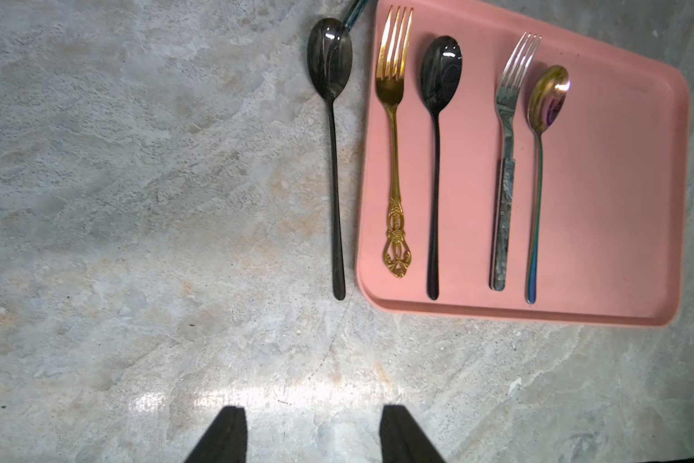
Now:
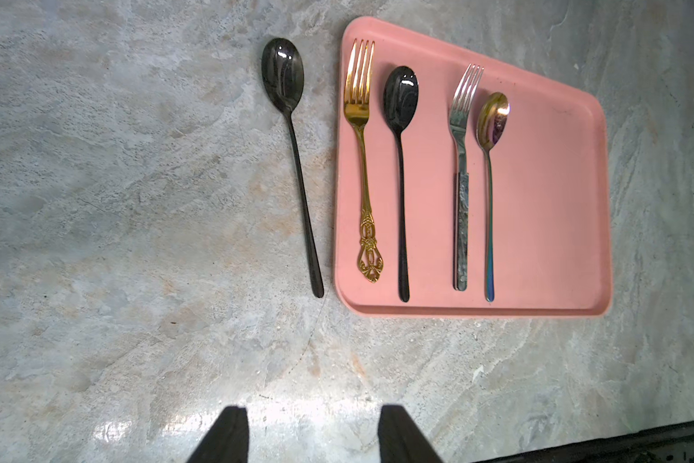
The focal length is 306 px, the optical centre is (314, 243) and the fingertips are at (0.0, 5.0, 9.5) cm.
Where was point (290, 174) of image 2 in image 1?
[312, 169]
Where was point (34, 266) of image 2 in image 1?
[57, 267]
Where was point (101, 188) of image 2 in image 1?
[119, 187]
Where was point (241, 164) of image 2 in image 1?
[261, 159]
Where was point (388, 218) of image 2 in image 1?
[419, 208]
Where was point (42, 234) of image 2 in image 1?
[64, 235]
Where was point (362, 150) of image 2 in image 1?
[394, 133]
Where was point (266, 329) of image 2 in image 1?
[286, 333]
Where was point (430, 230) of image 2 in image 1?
[466, 223]
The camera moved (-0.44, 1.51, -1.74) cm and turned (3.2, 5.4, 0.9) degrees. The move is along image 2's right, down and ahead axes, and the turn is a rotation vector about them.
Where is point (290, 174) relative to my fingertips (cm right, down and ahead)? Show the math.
Match in image 1: (312, 169)
Lens distortion: small
Without the rotation = (312, 169) rotated by (-3.2, -5.4, -0.9) degrees = (282, 187)
Shift in y = 187 - 174 = 13 px
Pixels from centre = 187 - 243 = -56 px
Depth = (focal length * move down - pixels from centre * move ahead) / shift = (306 * 1.51 - (-56) * (-1.74)) / 13 = (462.06 - 97.44) / 13 = 364.62 / 13 = 28.0 cm
Right of the camera ~ -2.3 cm
Down from the camera ~ -6.0 cm
From the fingertips = (right, down, depth) - fingertips = (-2.3, -6.0, 28.0) - (0.0, 5.0, 9.5) = (-2.3, -11.0, 18.5) cm
Between the fingers? no
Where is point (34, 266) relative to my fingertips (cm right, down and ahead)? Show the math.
Match in image 1: (57, 267)
Lens distortion: small
Without the rotation = (57, 267) rotated by (-3.2, -5.4, -0.9) degrees = (2, 292)
Shift in x = 2 - 34 = -32 px
Pixels from centre = 2 - 314 = -312 px
Depth = (focal length * move right - pixels from centre * move ahead) / shift = (306 * (-0.44) - (-312) * (-1.74)) / (-32) = (-134.64 - 542.88) / (-32) = -677.52 / (-32) = 21.2 cm
Right of the camera = (x - centre x) * depth / focal length = (34 - 314) * 21.2 / 306 = -19.4 cm
Down from the camera = (y - centre y) * depth / focal length = (266 - 243) * 21.2 / 306 = 1.6 cm
From the fingertips = (right, down, depth) - fingertips = (-19.4, 1.6, 21.2) - (0.0, 5.0, 9.5) = (-19.4, -3.4, 11.7) cm
Between the fingers? no
